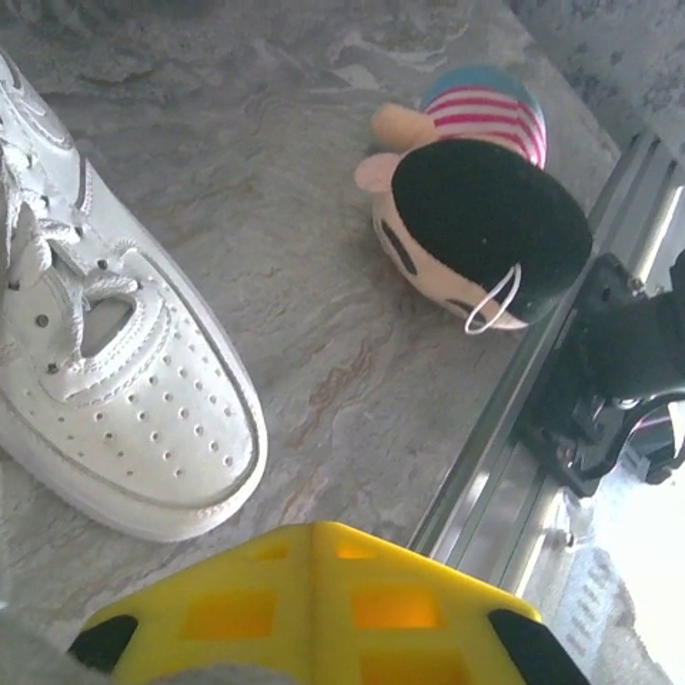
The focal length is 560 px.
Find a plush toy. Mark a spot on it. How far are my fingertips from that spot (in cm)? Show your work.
Where the fingertips would meet: pixel (306, 554), depth ≈ 9.3 cm
Plush toy: pixel (483, 231), depth ≈ 26.7 cm
Forward = object depth − fingertip depth = 26.7 − 9.3 = 17.4 cm
Right of the fingertips ≈ 8.7 cm
Down from the fingertips ≈ -8.8 cm
Total distance = √(forward² + right² + down²) = √(17.4² + 8.7² + (-8.8)²) = 21.4 cm
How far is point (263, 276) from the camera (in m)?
0.292
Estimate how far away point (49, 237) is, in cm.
16.8
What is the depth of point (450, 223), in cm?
26.8
